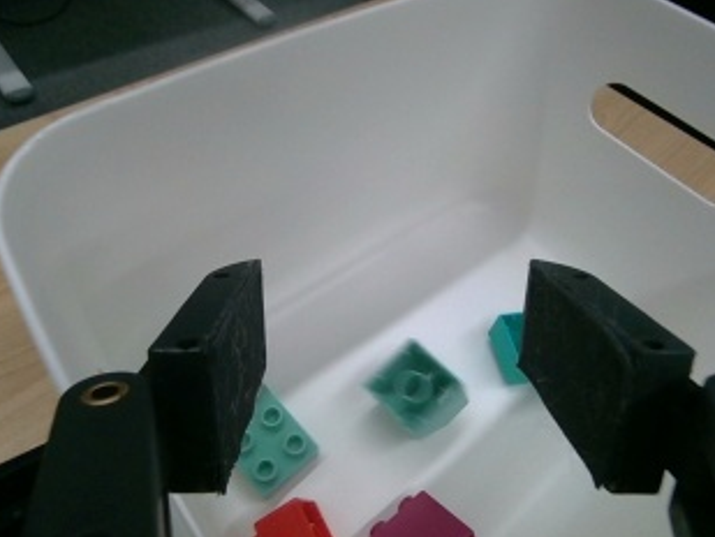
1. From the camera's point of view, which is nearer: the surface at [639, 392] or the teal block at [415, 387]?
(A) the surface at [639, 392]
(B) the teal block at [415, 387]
A
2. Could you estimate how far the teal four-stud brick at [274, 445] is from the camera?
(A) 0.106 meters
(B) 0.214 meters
B
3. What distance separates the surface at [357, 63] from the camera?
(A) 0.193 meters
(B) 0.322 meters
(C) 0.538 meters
A
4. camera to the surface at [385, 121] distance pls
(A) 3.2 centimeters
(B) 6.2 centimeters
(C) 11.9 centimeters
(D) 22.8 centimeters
D
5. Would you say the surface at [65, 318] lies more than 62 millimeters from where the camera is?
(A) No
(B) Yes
B
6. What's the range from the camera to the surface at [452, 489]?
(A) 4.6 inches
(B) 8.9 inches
B
